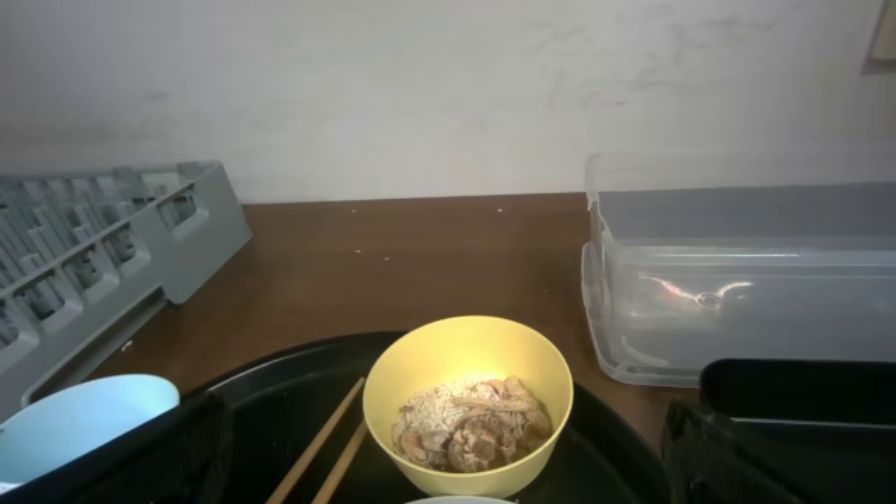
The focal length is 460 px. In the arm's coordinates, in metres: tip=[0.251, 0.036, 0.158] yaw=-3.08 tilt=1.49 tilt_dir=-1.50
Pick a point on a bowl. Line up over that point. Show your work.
Bowl: at (448, 478)
Spot straight below the gripper: below the picture
Gap right in the picture ≈ -0.012 m
Gap up in the picture ≈ 0.075 m
Picture right, in the arm's axes = (cos(yaw), sin(yaw)) = (cos(-3.08), sin(-3.08)) = (-0.998, -0.062)
Picture up, in the arm's axes = (-sin(yaw), cos(yaw)) = (0.062, -0.998)
Move = gap right × picture right + gap up × picture up = -0.012 × (-0.998, -0.062) + 0.075 × (0.062, -0.998) = (0.017, -0.074) m
Goal = tip + move = (0.251, 0.036) + (0.017, -0.074) = (0.268, -0.038) m
Distance to move = √(0.017² + (-0.074)²) = 0.076 m
Lined up before moving (within 0.02 m)? 0.076 ≥ 0.02, so no
